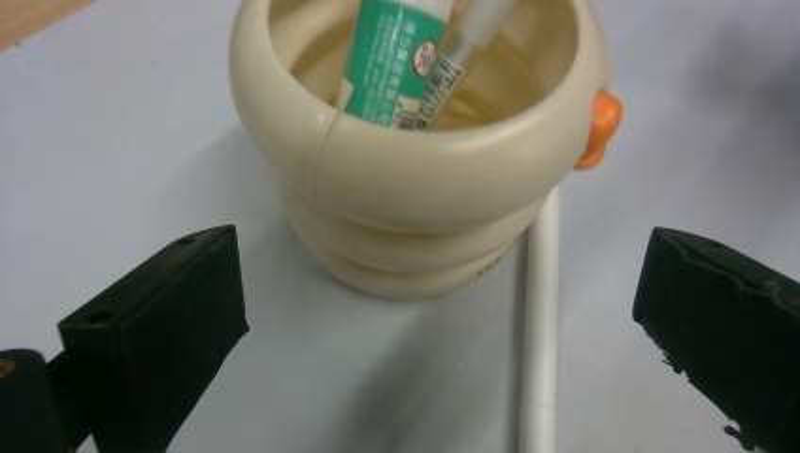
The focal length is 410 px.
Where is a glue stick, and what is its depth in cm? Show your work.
Position in the image: (400, 25)
Edge pixels: (352, 46), (432, 66)
Span in the image = sqrt((432 - 352)^2 + (66 - 46)^2) = 82 px
Actual span ≈ 2.3 cm
Distance = focal length * actual span / span in the image = 410 * 2.3 / 82 = 11.5 cm
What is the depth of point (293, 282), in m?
0.173
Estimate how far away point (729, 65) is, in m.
0.237
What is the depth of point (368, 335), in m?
0.166
